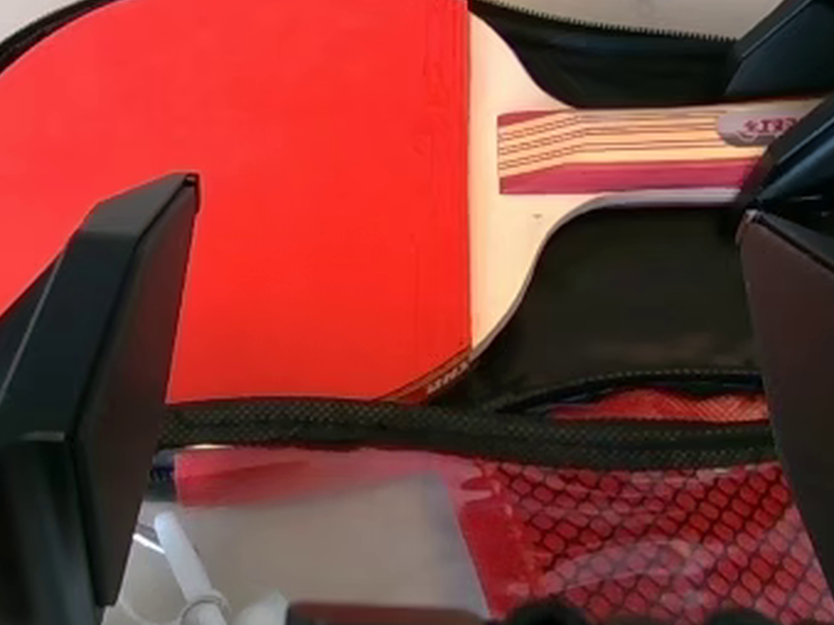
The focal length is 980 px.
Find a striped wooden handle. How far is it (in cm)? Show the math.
Pixel: (554, 151)
Endpoints: (497, 154), (763, 145)
Size in the image = sqrt((763 - 497)**2 + (154 - 145)**2) = 266 px
Physical size ~ 6.6 cm
Depth = focal length * physical size / size in the image = 980 * 6.6 / 266 = 24.3 cm
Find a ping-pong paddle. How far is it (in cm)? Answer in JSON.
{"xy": [375, 148], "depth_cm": 25.6}
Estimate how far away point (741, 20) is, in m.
0.300
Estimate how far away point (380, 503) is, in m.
0.218
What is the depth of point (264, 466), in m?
0.203
